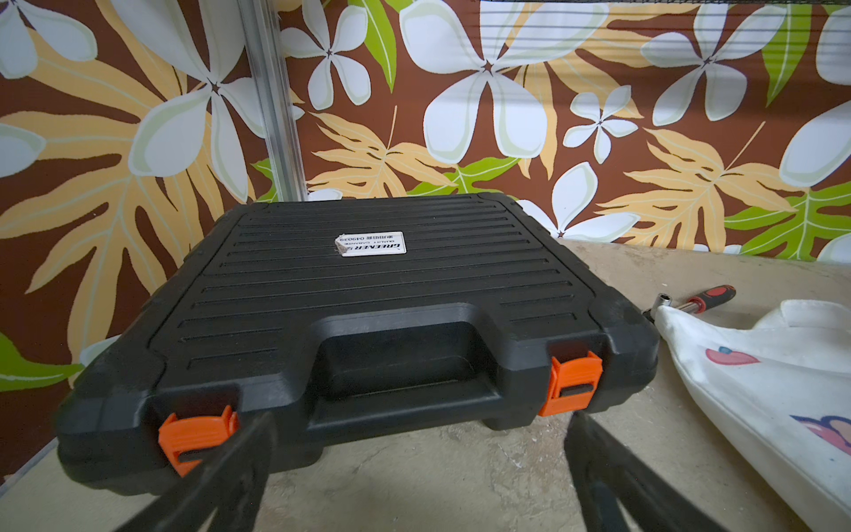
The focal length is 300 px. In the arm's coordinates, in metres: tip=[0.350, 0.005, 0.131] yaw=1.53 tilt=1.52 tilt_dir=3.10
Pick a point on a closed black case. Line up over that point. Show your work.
Closed black case: pixel (368, 299)
Going straight down, the gripper lands at: (419, 500)
Offset right in the image ≈ -0.038 m
Offset up in the image ≈ 0.118 m
Image right, in the arm's axes = (cos(yaw), sin(yaw)) = (cos(1.53), sin(1.53)) = (0.041, 0.999)
Image up, in the arm's axes = (-sin(yaw), cos(yaw)) = (-0.999, 0.041)
Move = offset right × image right + offset up × image up = -0.038 × (0.041, 0.999) + 0.118 × (-0.999, 0.041) = (-0.119, -0.033) m
Target = tip + move = (0.350, 0.005) + (-0.119, -0.033) = (0.231, -0.028) m
Distance to move = √((-0.119)² + (-0.033)²) = 0.123 m
Lined up before moving (within 0.02 m)? 0.123 ≥ 0.02, so no
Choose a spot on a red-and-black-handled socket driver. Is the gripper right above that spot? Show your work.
Red-and-black-handled socket driver: pixel (695, 299)
Going straight down, the gripper lands at: (419, 500)
Offset right in the image ≈ 0.307 m
Offset up in the image ≈ 0.211 m
Image right, in the arm's axes = (cos(yaw), sin(yaw)) = (cos(1.53), sin(1.53)) = (0.041, 0.999)
Image up, in the arm's axes = (-sin(yaw), cos(yaw)) = (-0.999, 0.041)
Move = offset right × image right + offset up × image up = 0.307 × (0.041, 0.999) + 0.211 × (-0.999, 0.041) = (-0.198, 0.315) m
Target = tip + move = (0.350, 0.005) + (-0.198, 0.315) = (0.152, 0.320) m
Distance to move = √((-0.198)² + 0.315²) = 0.372 m
Lined up (within 0.02 m)? 0.372 ≥ 0.02, so no
